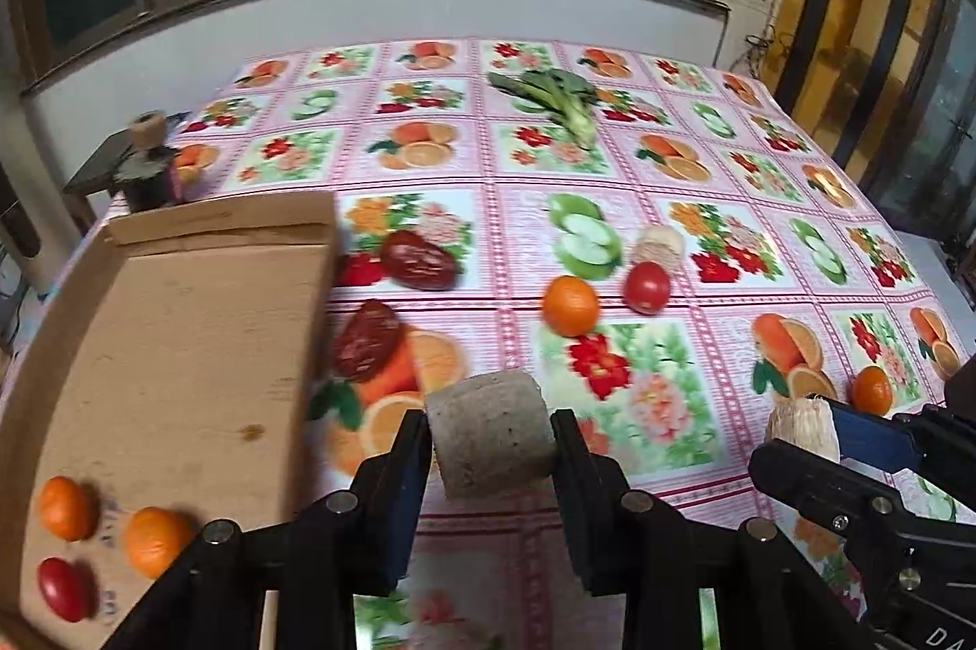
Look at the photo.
Can I get the width of the pale cylindrical block at (488, 422)?
[A] 0.030 m
[B] 0.014 m
[A] 0.030 m
Straight-line distance, the red tomato at (648, 282) to the cardboard tray at (163, 378)?
[A] 0.283 m
[B] 0.139 m
[A] 0.283 m
Which object has the greater depth, the orange fruit at (571, 307) or the pale cylindrical block at (488, 422)?
[A] the pale cylindrical block
[B] the orange fruit
[B] the orange fruit
How wide does the orange fruit at (571, 307) measure?
[A] 0.030 m
[B] 0.053 m
[C] 0.096 m
[A] 0.030 m
distance from camera to the red tomato at (648, 282)?
[A] 0.420 m
[B] 0.229 m
[B] 0.229 m
